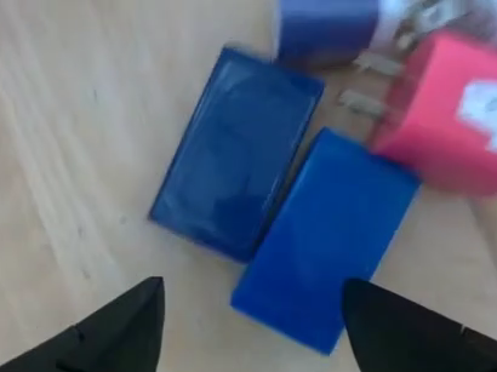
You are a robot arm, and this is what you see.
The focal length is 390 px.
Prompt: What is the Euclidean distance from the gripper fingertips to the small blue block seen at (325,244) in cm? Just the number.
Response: 2.6

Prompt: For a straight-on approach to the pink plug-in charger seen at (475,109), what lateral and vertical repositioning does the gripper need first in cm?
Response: right: 5.5, up: 4.8

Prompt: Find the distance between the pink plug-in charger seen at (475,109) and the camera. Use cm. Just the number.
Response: 9.7

